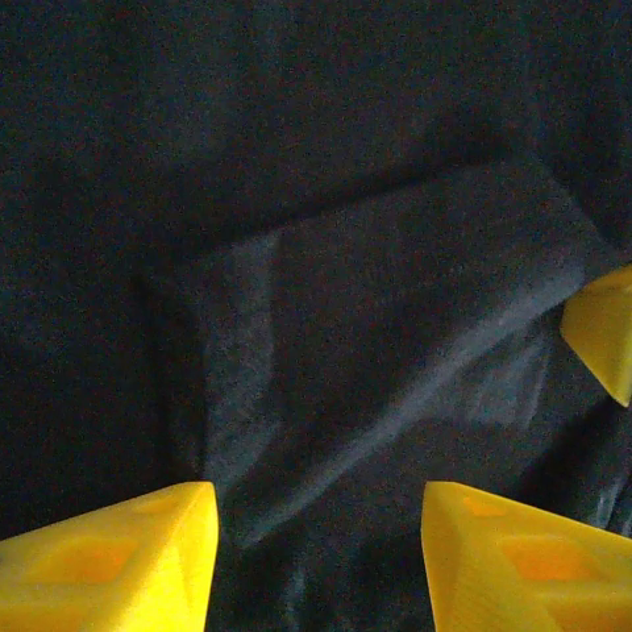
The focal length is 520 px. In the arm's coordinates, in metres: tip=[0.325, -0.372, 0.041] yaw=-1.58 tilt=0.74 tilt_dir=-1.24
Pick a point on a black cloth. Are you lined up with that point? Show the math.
Black cloth: pixel (260, 249)
Where the gripper would land, going straight down: (267, 475)
Offset right in the picture ≈ 0.000 m
Offset up in the picture ≈ 0.046 m
Picture right, in the arm's axes = (cos(yaw), sin(yaw)) = (cos(-1.58), sin(-1.58)) = (-0.009, -1.000)
Picture up, in the arm's axes = (-sin(yaw), cos(yaw)) = (1.000, -0.009)
Move = offset right × picture right + offset up × picture up = 0.000 × (-0.009, -1.000) + 0.046 × (1.000, -0.009) = (0.046, 0.000) m
Target = tip + move = (0.325, -0.372) + (0.046, 0.000) = (0.371, -0.372) m
Length of the move = √(0.046² + 0.000²) = 0.046 m
Lined up (within 0.02 m)? 0.046 ≥ 0.02, so no
